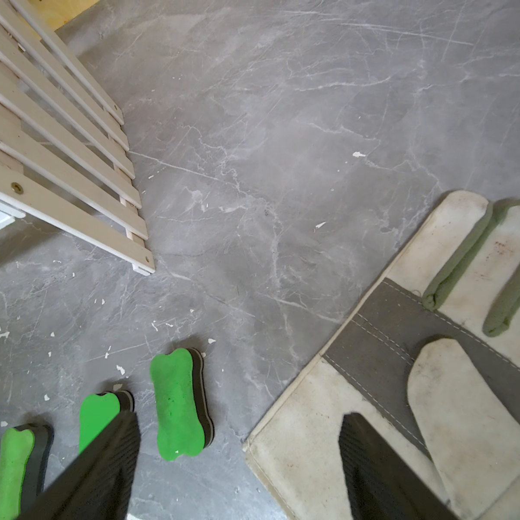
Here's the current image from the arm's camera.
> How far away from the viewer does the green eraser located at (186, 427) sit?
216 mm
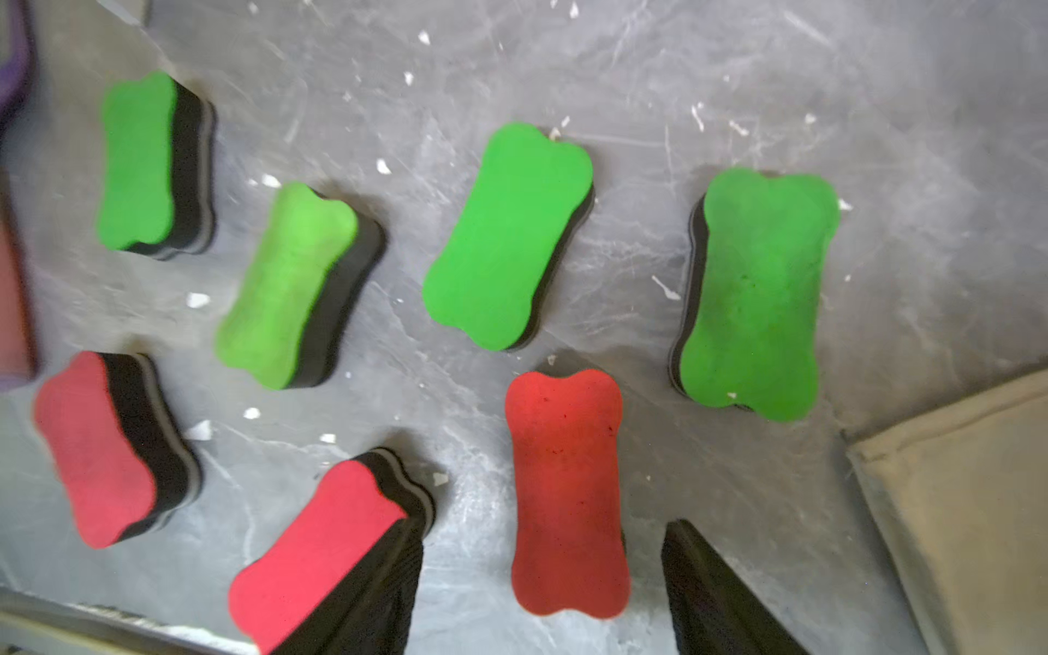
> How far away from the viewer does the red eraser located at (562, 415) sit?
119 mm
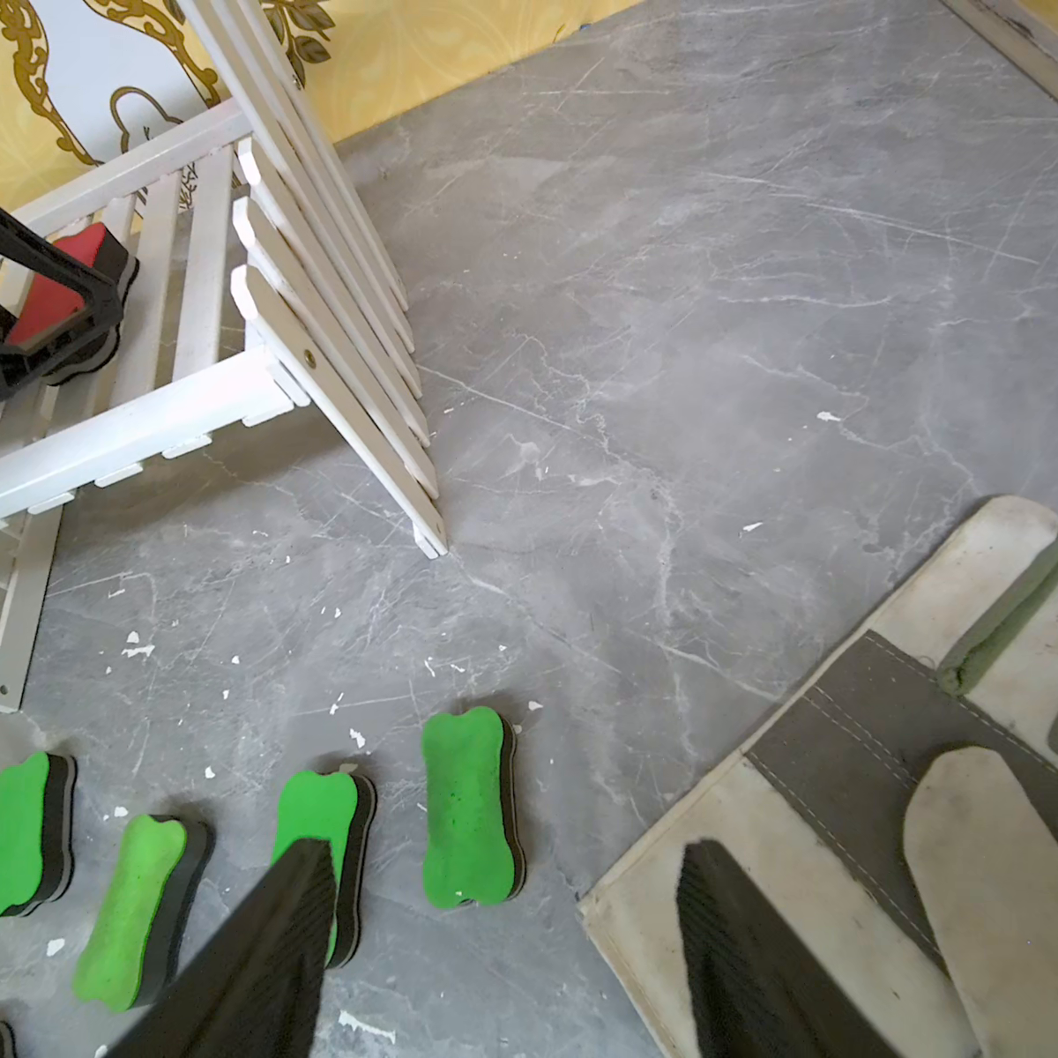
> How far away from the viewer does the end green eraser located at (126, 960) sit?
259 mm
